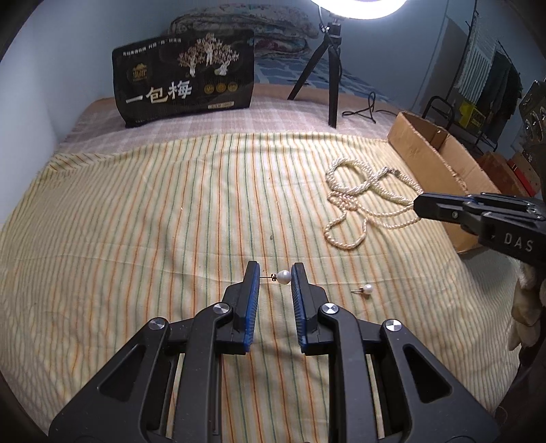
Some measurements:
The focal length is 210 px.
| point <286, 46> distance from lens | 81.1cm |
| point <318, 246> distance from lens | 17.6cm |
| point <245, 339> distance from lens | 6.6cm |
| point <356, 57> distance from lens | 124.6cm |
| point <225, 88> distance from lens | 29.7cm |
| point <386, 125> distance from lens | 39.7cm |
